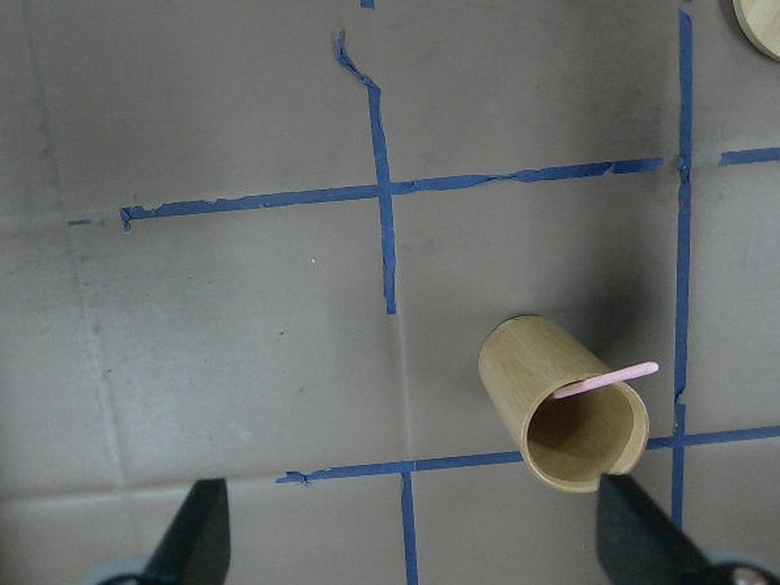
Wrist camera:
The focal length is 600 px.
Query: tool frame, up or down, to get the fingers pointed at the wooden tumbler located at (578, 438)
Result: down
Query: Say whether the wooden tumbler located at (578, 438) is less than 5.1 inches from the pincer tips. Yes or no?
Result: no
